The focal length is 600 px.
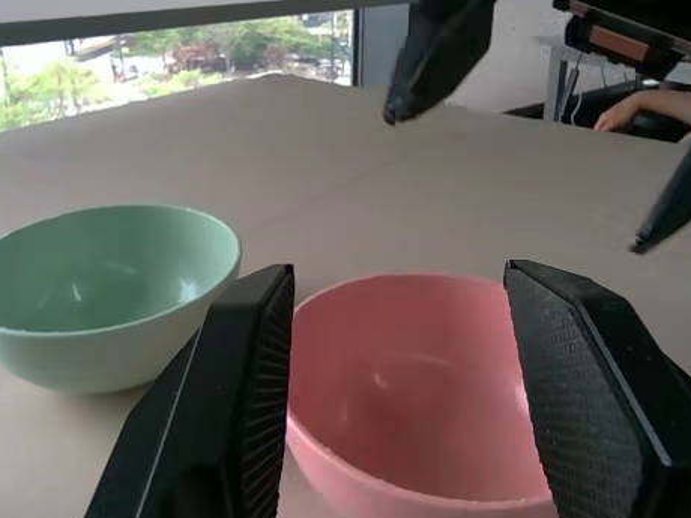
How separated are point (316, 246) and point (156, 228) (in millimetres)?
110

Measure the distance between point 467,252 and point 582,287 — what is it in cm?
33.3

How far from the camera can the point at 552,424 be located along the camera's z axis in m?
0.082

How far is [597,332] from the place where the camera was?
7.1cm

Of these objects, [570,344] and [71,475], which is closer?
[570,344]

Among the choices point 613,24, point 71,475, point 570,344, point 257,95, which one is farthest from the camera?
point 257,95

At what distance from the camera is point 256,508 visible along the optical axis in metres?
0.068

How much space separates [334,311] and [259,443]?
0.205 metres

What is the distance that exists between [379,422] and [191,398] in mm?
205

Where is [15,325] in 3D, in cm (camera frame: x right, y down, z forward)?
(-16.8, 3.4, 30.2)

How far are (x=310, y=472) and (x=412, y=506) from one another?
0.146ft

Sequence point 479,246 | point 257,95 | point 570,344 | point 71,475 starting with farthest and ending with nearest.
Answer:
1. point 257,95
2. point 479,246
3. point 71,475
4. point 570,344

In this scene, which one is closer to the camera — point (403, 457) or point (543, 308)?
point (543, 308)

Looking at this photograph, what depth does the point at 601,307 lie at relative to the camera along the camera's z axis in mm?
75

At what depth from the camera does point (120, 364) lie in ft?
0.874

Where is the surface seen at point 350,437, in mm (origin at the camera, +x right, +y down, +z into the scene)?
(3, 76, 255)

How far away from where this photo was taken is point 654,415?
62 millimetres

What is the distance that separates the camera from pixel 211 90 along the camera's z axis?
864 millimetres

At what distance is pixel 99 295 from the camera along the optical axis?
0.344 m

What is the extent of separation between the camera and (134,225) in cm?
36.3

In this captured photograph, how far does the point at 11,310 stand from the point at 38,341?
6.9 centimetres

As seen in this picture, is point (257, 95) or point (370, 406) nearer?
point (370, 406)

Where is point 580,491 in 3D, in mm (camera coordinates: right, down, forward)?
(29, 28, 73)
